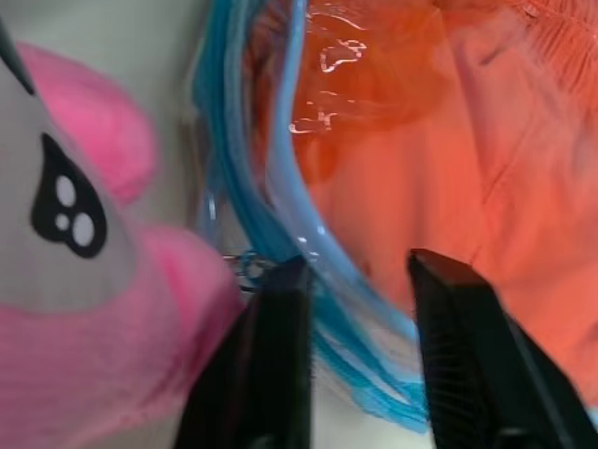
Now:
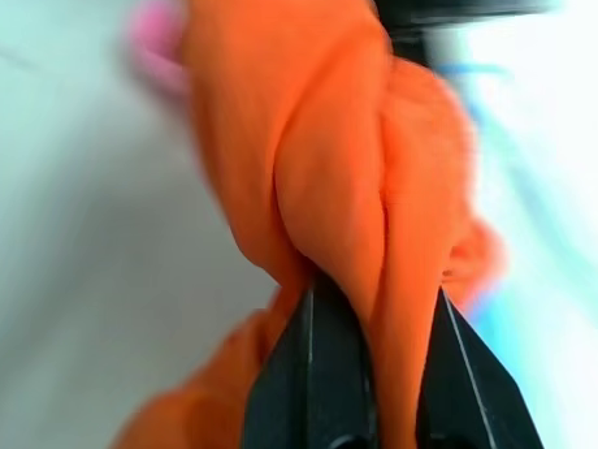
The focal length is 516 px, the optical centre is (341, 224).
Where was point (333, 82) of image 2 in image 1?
moved
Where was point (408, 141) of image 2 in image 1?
moved
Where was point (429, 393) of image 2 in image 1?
on the gripper
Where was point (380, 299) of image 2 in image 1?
moved
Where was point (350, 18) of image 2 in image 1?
moved
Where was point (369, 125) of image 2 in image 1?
moved
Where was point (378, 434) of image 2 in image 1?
on the gripper
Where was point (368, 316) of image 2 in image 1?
moved
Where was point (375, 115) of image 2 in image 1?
moved
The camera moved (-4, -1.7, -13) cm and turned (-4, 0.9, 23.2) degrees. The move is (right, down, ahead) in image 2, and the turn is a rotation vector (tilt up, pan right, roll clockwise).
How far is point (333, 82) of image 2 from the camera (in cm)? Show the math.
Match in image 1: it moved, so can't triangulate
Estimated depth ≈ 9.8 cm
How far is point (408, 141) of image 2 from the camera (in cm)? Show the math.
Match in image 1: it moved, so can't triangulate
Estimated depth ≈ 8.8 cm
